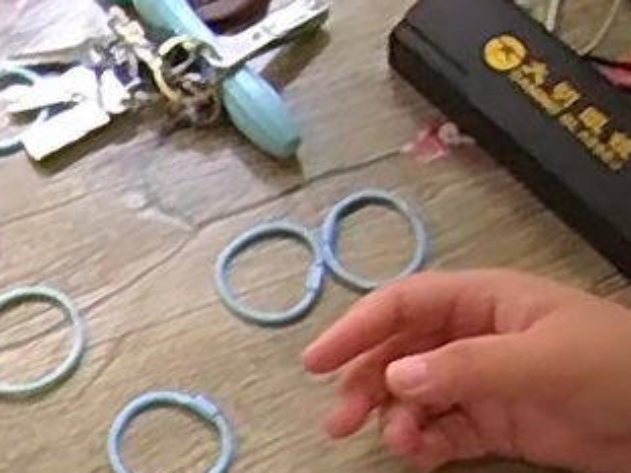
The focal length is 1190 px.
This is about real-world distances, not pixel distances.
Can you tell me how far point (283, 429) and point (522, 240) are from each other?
0.14 m

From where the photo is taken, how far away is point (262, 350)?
0.50m

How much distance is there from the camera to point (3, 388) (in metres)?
0.49

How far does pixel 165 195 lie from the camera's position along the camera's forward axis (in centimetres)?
53.9

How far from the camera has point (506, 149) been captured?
21.05 inches

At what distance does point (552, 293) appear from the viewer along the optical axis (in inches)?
17.16

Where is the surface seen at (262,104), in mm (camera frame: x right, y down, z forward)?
(-24, -59, 537)

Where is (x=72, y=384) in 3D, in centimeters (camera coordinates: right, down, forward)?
(-10.1, 6.2, 49.1)

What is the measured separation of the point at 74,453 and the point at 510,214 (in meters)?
0.22

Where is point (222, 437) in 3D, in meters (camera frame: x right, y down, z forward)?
(-0.038, 0.082, 0.479)

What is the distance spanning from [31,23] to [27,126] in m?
0.06

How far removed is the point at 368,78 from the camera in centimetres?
57.5

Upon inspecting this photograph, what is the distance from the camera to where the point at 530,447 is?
0.46 metres

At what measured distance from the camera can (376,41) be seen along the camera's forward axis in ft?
1.91

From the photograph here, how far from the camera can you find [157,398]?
48.3 cm
